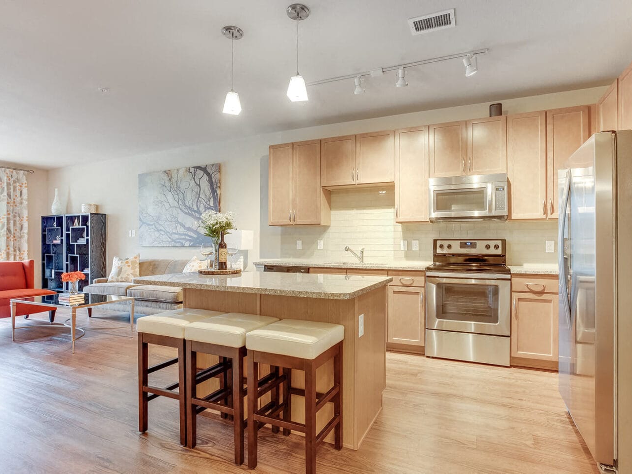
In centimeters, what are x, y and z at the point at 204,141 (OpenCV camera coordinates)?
(-167, -145, 553)

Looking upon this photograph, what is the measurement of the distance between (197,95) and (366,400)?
3.27m

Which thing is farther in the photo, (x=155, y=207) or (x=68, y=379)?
(x=155, y=207)

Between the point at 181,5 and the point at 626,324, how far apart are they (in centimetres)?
301

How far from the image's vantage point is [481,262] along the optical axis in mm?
3649

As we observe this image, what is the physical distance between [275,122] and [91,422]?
354 cm

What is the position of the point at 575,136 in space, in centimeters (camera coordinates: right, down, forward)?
(235, -91, 316)

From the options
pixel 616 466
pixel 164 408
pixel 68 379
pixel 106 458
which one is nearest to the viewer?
pixel 616 466

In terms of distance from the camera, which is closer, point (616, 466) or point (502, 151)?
point (616, 466)

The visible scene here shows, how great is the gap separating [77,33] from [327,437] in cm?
320

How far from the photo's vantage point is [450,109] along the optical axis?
394 centimetres

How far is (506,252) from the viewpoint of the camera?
12.0ft

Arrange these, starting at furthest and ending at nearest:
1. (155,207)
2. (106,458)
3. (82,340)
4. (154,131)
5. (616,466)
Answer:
1. (155,207)
2. (154,131)
3. (82,340)
4. (106,458)
5. (616,466)

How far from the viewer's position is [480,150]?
11.5ft

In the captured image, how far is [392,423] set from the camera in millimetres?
2243

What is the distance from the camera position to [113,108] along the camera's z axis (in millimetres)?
4172

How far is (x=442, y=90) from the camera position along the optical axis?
11.5ft

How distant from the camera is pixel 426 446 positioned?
6.54 feet

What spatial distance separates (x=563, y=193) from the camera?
2187mm

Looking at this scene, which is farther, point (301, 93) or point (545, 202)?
point (545, 202)

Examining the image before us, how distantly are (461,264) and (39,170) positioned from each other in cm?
821

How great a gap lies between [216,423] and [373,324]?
118 cm

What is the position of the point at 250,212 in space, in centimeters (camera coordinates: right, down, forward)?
(-94, -35, 522)
